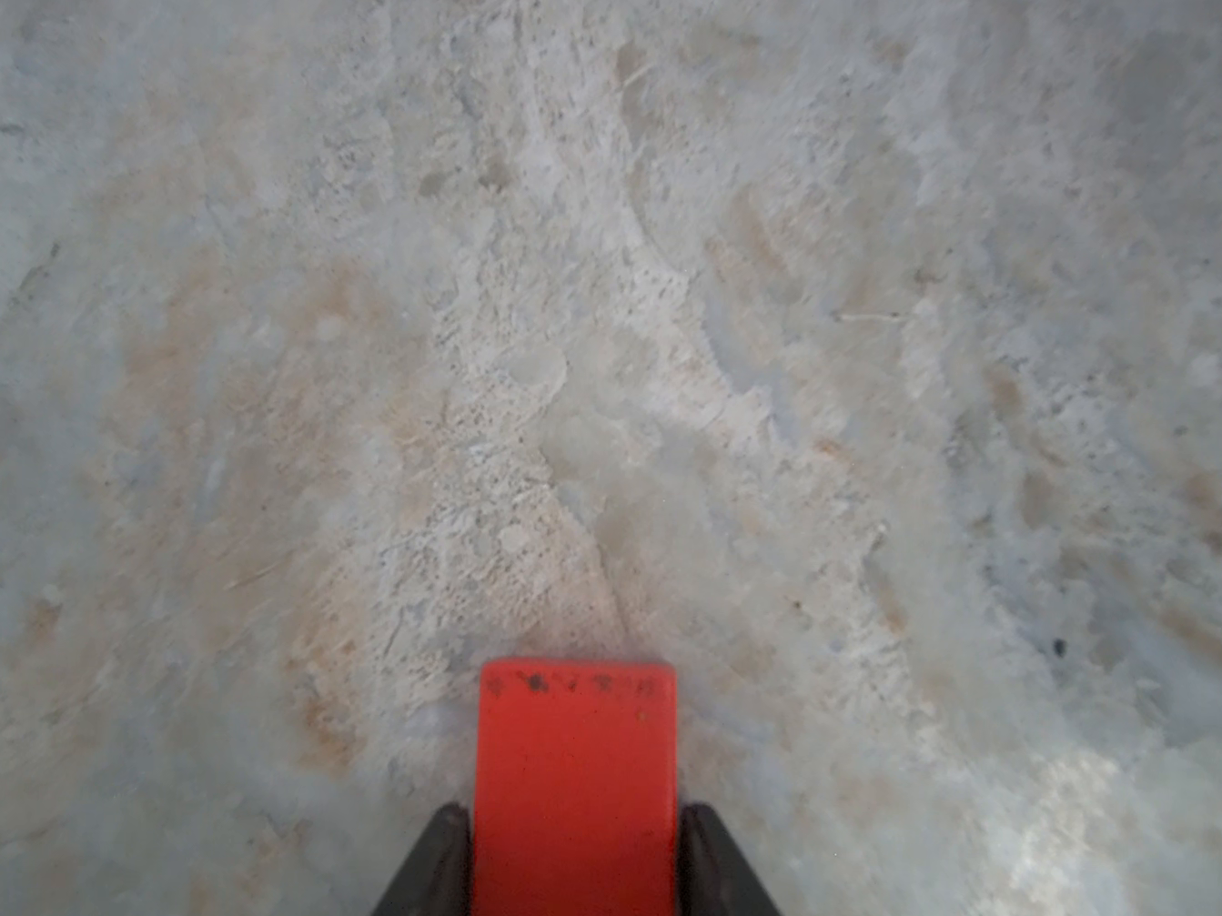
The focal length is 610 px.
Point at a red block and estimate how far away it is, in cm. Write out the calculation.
Location: (574, 751)
Opposite edges: (473, 838), (675, 839)
Apparent size = sqrt((675 - 473)^2 + (839 - 838)^2) = 202 px
Actual size ≈ 2.9 cm
Depth = focal length * actual size / apparent size = 610 * 2.9 / 202 = 8.8 cm
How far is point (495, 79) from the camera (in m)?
0.127
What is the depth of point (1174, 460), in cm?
10.1
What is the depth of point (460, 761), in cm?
10.6
